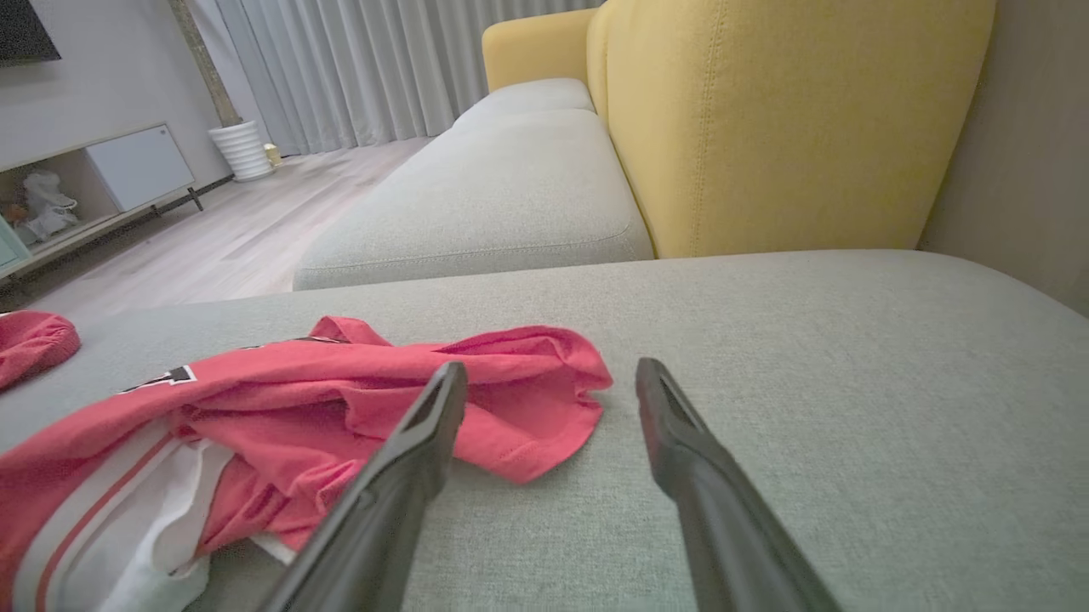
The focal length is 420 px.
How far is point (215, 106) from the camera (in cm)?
282.4
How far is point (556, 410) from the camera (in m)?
0.24
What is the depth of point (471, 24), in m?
3.11
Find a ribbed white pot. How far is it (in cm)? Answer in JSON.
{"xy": [242, 148], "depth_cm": 289.3}
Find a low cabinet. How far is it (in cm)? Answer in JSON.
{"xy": [103, 187], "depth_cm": 191.2}
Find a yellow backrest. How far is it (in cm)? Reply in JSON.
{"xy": [791, 120], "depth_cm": 42.8}
